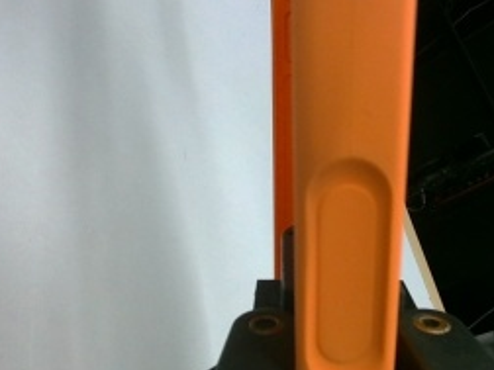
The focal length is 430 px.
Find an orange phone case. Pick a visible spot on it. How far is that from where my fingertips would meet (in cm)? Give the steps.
Where the fingertips would meet: at (323, 257), depth ≈ 11.2 cm
Orange phone case: at (351, 34), depth ≈ 4.3 cm
Ahead = object depth - fingertip depth = 4.3 - 11.2 = -6.9 cm
Right of the fingertips ≈ -0.3 cm
Down from the fingertips ≈ -2.6 cm
Straight-line distance = sqrt(ahead^2 + right^2 + down^2) = sqrt((-6.9)^2 + (-0.3)^2 + (-2.6)^2) = 7.4 cm
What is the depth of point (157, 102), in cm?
23.9
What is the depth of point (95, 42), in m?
0.221
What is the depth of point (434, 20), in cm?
133.6
